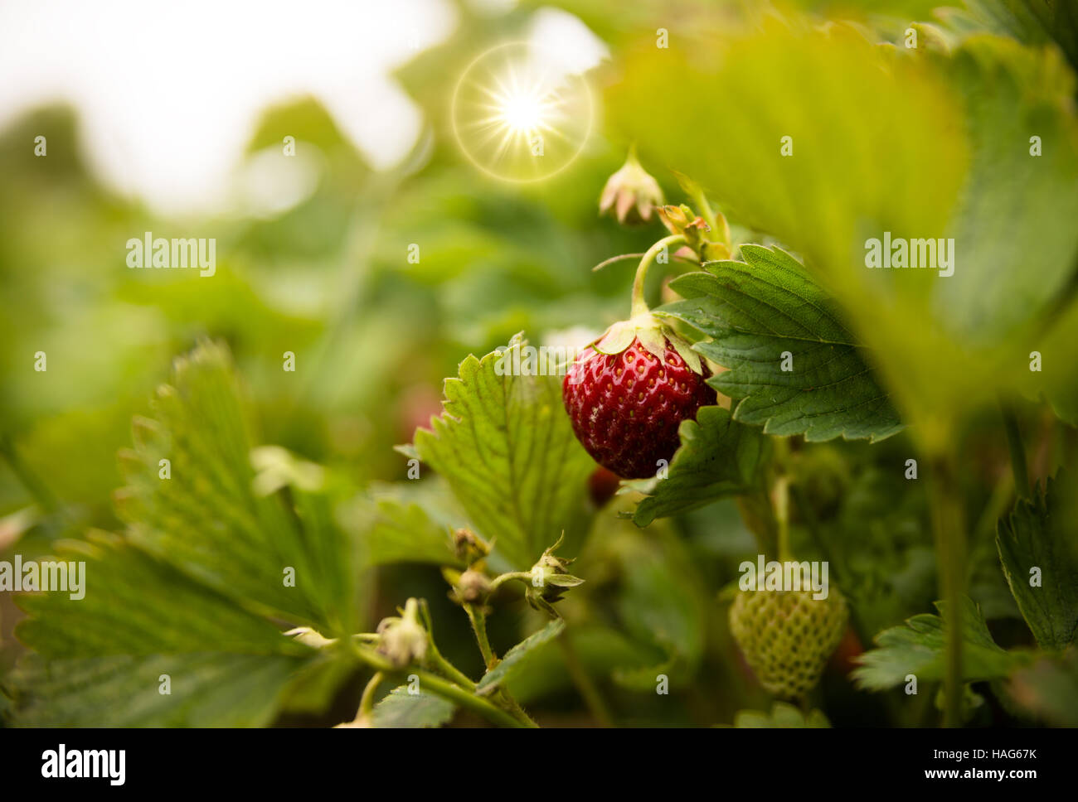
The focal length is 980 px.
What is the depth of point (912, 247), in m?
0.112
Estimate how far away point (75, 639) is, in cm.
17.0
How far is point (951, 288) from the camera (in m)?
0.120
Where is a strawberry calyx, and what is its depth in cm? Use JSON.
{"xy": [647, 320], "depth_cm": 16.5}
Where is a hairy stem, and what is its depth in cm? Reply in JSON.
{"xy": [949, 579], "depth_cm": 12.1}
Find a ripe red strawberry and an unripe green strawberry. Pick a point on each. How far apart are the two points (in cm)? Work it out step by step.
Ripe red strawberry: pixel (639, 374), depth: about 15.8 cm
Unripe green strawberry: pixel (788, 635), depth: about 16.3 cm
Gap in the image plane: about 5.0 cm
Depth gap = 16.3 - 15.8 = 0.5 cm
Straight-line distance = sqrt(gap in the image plane^2 + depth gap^2) = sqrt(5.0^2 + 0.5^2) = 5.0 cm
